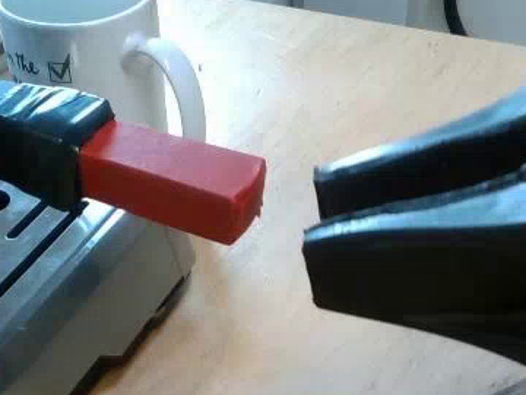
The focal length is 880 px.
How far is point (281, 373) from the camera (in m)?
0.38
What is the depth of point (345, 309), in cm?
21.3
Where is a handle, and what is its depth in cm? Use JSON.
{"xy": [159, 50], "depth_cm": 42.8}
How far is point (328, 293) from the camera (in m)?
0.21
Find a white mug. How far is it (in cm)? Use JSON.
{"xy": [107, 21], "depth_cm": 42.4}
